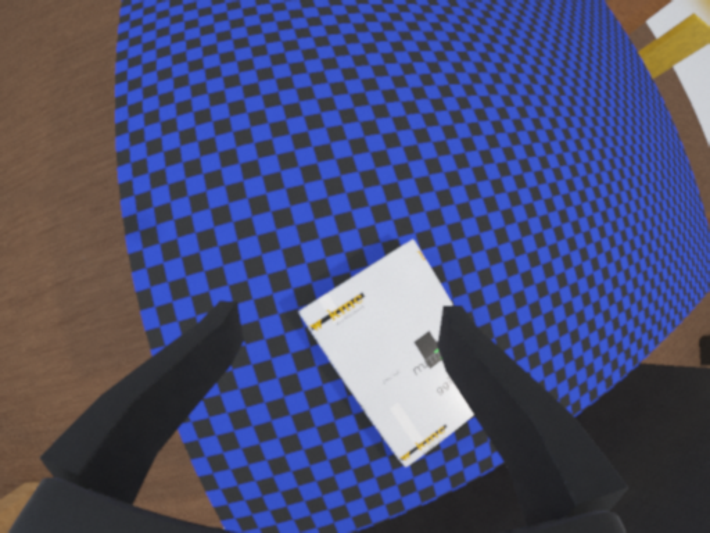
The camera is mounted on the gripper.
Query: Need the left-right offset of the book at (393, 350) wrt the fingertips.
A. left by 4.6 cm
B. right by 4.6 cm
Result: B
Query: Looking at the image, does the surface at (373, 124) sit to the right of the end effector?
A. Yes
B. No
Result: A
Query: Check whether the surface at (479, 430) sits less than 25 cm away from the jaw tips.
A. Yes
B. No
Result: B
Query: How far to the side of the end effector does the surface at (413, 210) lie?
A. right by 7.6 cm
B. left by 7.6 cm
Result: A
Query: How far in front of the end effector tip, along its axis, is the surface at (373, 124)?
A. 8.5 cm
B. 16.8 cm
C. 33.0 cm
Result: C
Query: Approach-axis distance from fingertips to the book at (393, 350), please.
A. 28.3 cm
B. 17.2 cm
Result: B
